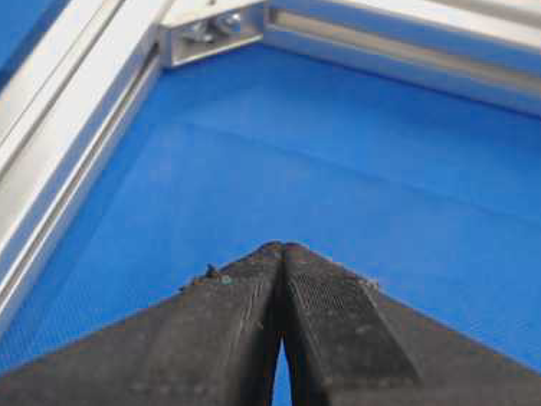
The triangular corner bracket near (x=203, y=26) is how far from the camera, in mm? Approximately 315 mm.
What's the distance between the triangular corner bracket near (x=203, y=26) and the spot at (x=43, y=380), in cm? Roughly 24.9 cm in a straight line.
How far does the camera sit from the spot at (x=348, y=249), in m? Roughly 0.278 m from the viewpoint.
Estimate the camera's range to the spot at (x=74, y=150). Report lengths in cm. Approximately 26.7 cm.
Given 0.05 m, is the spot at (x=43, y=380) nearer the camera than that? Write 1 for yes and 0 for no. 0
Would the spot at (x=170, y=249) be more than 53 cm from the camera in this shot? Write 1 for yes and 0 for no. 0
